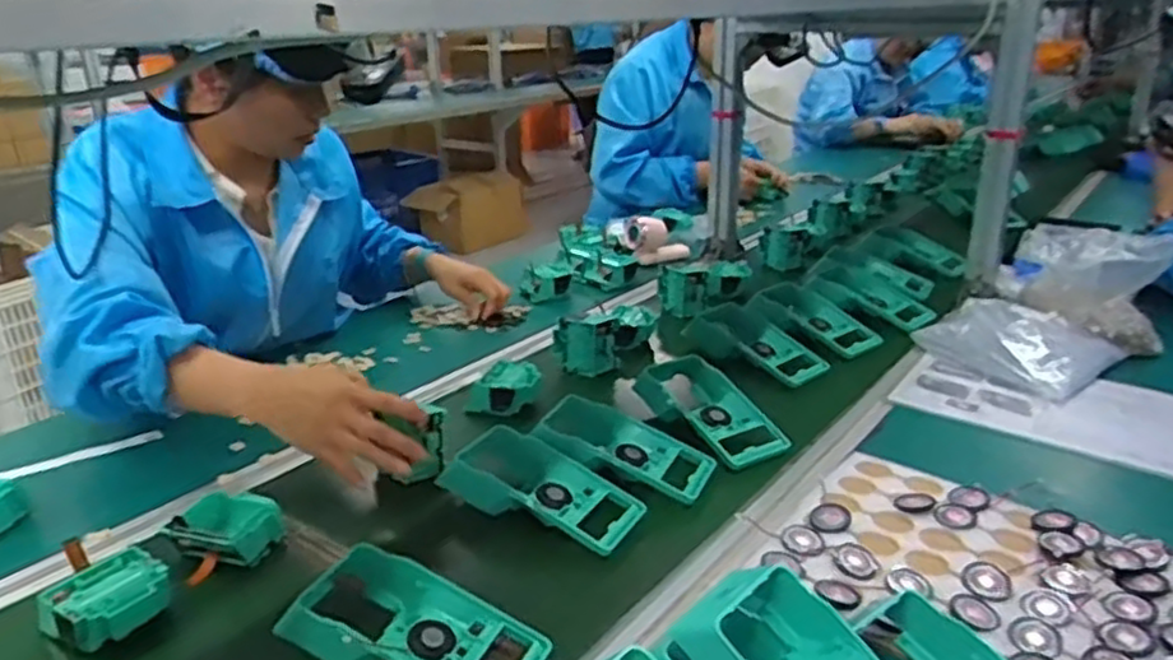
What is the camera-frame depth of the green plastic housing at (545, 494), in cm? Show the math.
Edge pixels: (463, 448), (621, 542)
True span across the view ≈ 17.0 cm
Span in pixels = √((621 − 463)² + (542 − 448)²) = 184 px
Focal length ≈ 840 px
Distance = focal length × true span ÷ span in pixels = 840 × 17.0 ÷ 184 = 77.6 cm
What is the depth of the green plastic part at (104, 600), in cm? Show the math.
Edge pixels: (39, 630), (167, 566)
True span across the view ≈ 11.0 cm
Span in pixels = √((167 − 39)² + (630 − 566)²) = 143 px
Distance = focal length × true span ÷ span in pixels = 840 × 11.0 ÷ 143 = 64.6 cm
